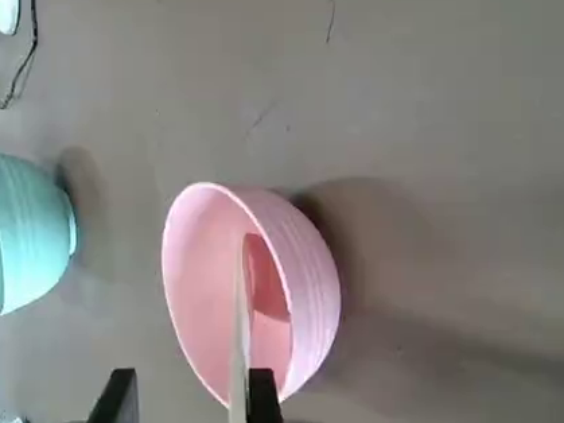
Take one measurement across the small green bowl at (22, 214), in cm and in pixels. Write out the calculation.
Physical size ≈ 16.6 cm
Edge pixels: (6, 155), (40, 295)
Apparent size = √((40 - 6)² + (295 - 155)²) = 144 px
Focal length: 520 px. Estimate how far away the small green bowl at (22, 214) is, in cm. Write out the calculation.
Depth = focal length · physical size / apparent size = 520 · 16.6 / 144 = 59.9 cm
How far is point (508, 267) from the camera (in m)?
0.195
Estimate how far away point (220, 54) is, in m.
0.332
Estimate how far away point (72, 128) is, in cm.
60.0
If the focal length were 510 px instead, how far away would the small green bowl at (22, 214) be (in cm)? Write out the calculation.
Depth = focal length · physical size / apparent size = 510 · 16.6 / 144 = 58.8 cm
